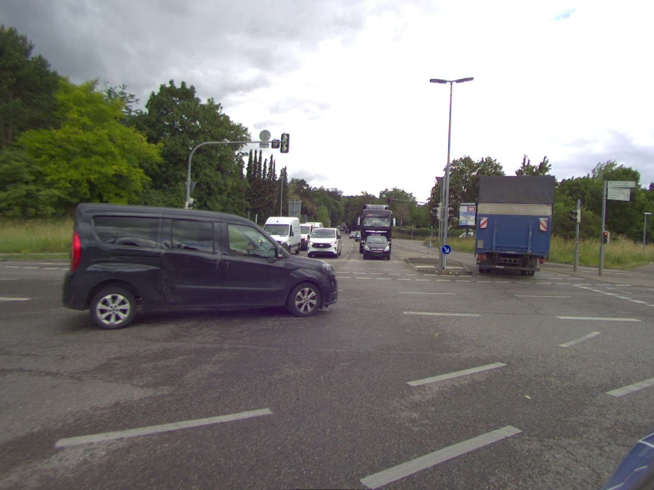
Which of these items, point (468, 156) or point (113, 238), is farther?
point (468, 156)

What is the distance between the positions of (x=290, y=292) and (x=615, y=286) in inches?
460

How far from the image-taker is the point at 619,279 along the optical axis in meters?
15.1

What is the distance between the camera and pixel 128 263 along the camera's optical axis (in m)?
6.04

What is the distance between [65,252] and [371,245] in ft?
67.2

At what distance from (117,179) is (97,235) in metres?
34.7

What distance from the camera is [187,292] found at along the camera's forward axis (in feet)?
21.1

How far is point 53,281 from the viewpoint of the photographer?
5.73 metres

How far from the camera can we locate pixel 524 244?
14869 millimetres

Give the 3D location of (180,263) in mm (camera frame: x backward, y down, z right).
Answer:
(-6360, 272, -2306)

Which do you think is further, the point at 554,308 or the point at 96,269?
the point at 554,308

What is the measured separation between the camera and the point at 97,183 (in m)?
32.5

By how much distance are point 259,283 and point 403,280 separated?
302 inches

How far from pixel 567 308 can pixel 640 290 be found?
5.23 meters

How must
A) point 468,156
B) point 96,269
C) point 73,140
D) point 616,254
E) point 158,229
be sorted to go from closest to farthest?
point 96,269, point 158,229, point 616,254, point 73,140, point 468,156

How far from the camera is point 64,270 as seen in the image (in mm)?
5761

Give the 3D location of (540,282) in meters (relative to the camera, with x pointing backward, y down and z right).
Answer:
(-13.72, 1.23, 7.21)

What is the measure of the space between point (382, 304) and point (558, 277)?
34.1ft

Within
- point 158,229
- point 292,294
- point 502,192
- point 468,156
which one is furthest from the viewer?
point 468,156

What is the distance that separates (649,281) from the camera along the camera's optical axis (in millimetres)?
14765

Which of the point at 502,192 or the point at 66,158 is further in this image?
the point at 66,158

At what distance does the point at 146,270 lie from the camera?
20.2ft

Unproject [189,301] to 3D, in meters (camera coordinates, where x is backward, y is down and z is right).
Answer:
(-6.50, 0.87, -2.20)
